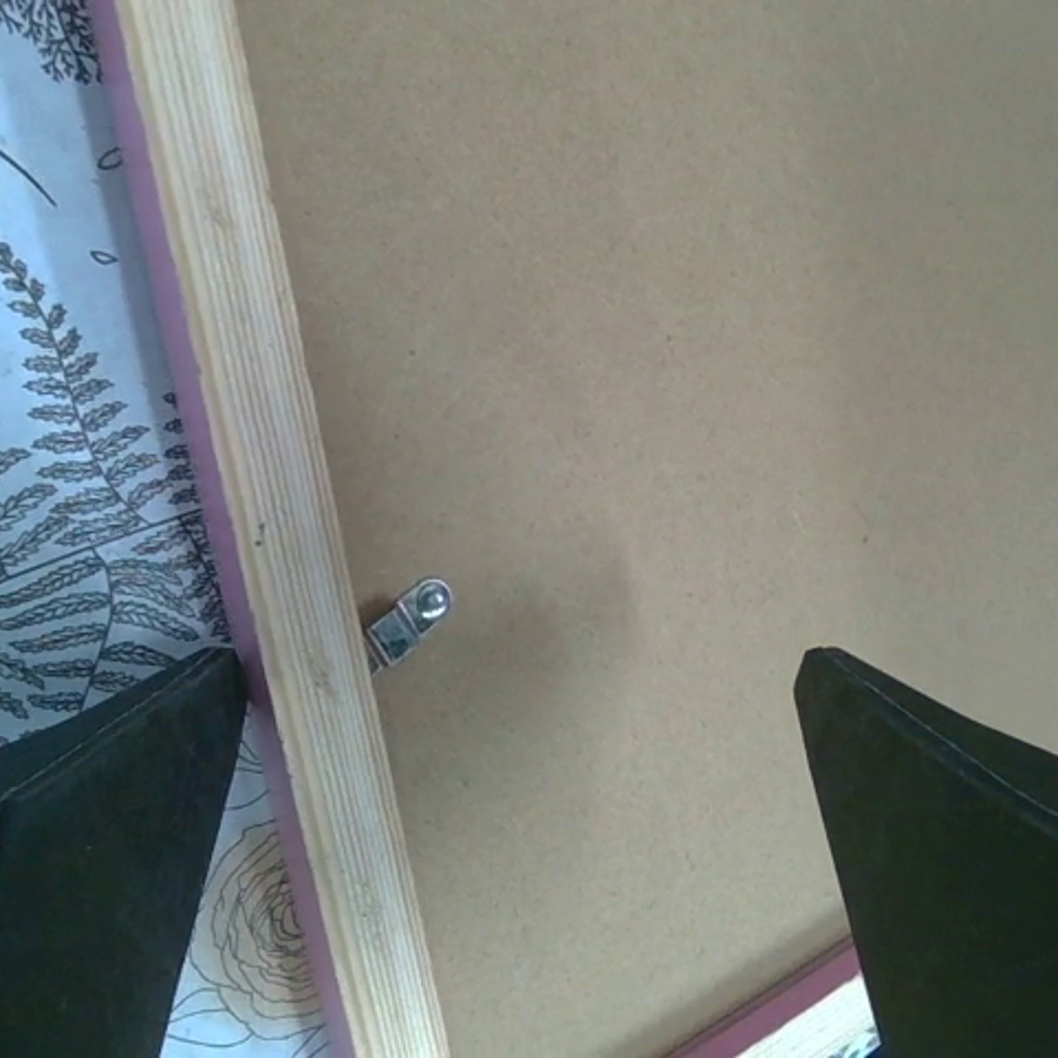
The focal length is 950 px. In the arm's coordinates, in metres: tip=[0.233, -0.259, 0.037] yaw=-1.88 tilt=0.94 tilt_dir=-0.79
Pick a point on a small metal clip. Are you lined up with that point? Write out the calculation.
Small metal clip: at (408, 618)
Where the gripper would land if lowered straight down: (457, 635)
Offset right in the image: about -0.009 m
Offset up in the image: about 0.003 m
Image right, in the arm's axes = (cos(yaw), sin(yaw)) = (cos(-1.88), sin(-1.88)) = (-0.304, -0.953)
Image up, in the arm's axes = (-sin(yaw), cos(yaw)) = (0.953, -0.304)
Move = offset right * image right + offset up * image up = -0.009 * (-0.304, -0.953) + 0.003 * (0.953, -0.304) = (0.006, 0.008) m
Goal = tip + move = (0.233, -0.259) + (0.006, 0.008) = (0.239, -0.251) m
Distance to move = sqrt(0.006^2 + 0.008^2) = 0.010 m
Lined up (within 0.02 m)? 0.010 < 0.02, so yes
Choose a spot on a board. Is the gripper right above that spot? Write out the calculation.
Board: at (748, 331)
Where the gripper would land if lowered straight down: (457, 635)
Offset right in the image: about 0.065 m
Offset up in the image: about 0.057 m
Image right, in the arm's axes = (cos(yaw), sin(yaw)) = (cos(-1.88), sin(-1.88)) = (-0.304, -0.953)
Image up, in the arm's axes = (-sin(yaw), cos(yaw)) = (0.953, -0.304)
Move = offset right * image right + offset up * image up = 0.065 * (-0.304, -0.953) + 0.057 * (0.953, -0.304) = (0.035, -0.079) m
Goal = tip + move = (0.233, -0.259) + (0.035, -0.079) = (0.268, -0.338) m
Distance to move = sqrt(0.035^2 + (-0.079)^2) = 0.086 m
Lined up (within 0.02 m)? 0.086 >= 0.02, so no
